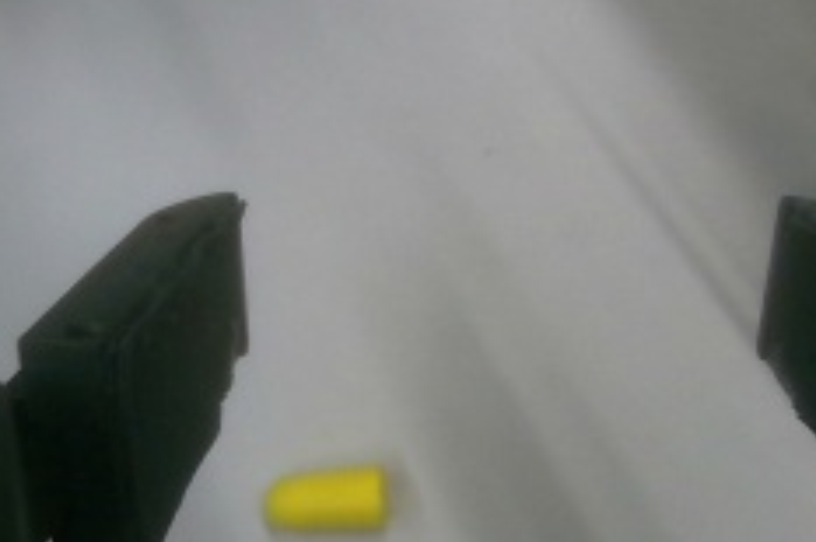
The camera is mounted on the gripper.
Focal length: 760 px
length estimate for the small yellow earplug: 25 mm
